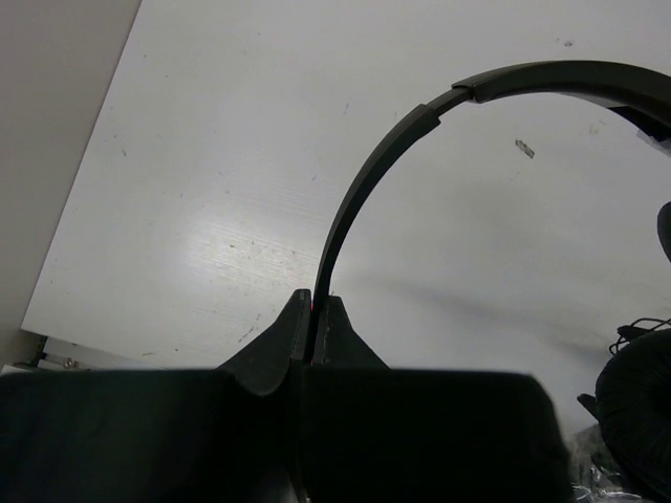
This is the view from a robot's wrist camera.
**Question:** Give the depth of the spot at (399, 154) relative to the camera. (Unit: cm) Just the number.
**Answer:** 11.0

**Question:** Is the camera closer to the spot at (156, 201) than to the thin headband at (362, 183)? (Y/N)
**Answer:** N.

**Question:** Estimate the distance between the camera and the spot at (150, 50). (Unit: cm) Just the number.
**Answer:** 53.3

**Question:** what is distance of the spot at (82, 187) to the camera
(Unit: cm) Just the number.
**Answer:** 50.5

